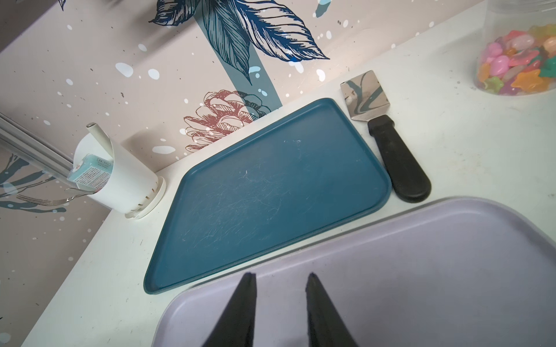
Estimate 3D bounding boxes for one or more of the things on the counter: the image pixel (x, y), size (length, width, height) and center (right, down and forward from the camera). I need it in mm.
- black handled spatula: [365, 99]; [279, 62, 21]; [148, -77, 294] mm

